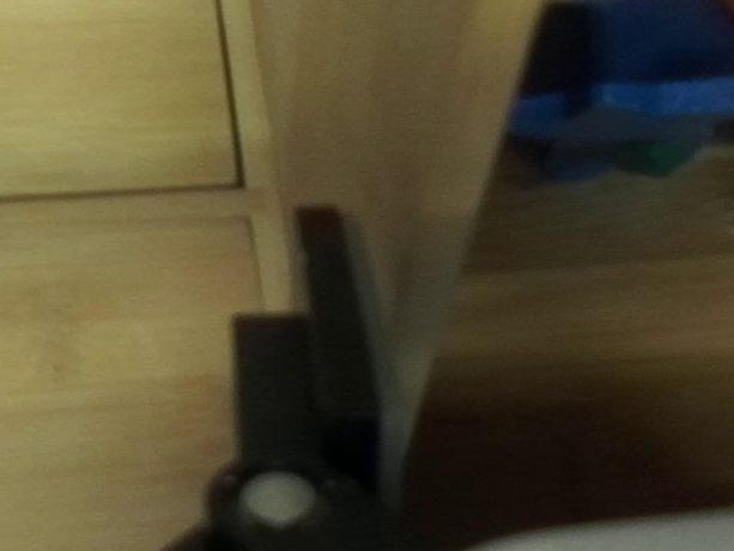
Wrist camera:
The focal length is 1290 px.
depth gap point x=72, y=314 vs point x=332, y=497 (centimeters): 12.3
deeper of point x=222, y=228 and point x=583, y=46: point x=222, y=228
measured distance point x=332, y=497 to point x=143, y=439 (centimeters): 11.9
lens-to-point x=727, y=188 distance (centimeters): 31.7
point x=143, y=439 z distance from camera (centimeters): 22.1
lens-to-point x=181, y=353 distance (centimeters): 23.0
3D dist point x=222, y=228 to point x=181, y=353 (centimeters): 2.8
